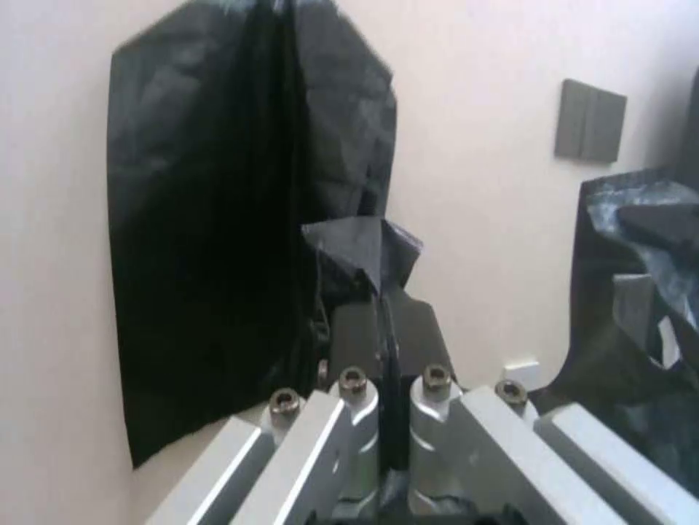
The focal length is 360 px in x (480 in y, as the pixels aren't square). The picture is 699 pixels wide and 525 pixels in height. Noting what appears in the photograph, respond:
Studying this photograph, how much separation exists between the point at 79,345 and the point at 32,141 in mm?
128

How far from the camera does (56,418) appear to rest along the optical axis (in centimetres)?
30.8

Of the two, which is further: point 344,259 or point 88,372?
point 88,372

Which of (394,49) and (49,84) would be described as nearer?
(49,84)

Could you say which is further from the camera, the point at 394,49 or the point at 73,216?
the point at 394,49

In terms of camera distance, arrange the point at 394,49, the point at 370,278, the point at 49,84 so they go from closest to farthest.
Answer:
the point at 370,278, the point at 49,84, the point at 394,49

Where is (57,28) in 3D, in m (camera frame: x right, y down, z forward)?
(-0.208, -0.127, 0.251)

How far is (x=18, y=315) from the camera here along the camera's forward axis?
278mm

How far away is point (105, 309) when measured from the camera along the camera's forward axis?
30.6 cm

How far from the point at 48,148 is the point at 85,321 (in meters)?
0.108

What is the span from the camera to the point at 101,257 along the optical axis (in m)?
0.295

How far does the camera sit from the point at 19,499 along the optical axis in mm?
307

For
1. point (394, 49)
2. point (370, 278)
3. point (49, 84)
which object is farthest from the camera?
point (394, 49)

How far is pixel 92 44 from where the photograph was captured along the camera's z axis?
261mm

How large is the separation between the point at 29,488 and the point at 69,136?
0.233 metres

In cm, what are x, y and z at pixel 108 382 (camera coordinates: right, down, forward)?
(-22.0, 7.9, 32.2)

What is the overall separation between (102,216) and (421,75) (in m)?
0.335

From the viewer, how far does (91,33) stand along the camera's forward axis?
0.259 metres

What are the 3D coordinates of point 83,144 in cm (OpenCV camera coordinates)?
(-20.4, -7.1, 27.1)

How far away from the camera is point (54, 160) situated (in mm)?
266

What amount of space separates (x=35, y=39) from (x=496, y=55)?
46.2 centimetres

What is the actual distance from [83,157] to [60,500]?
237 mm

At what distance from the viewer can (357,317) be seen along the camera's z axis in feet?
0.449
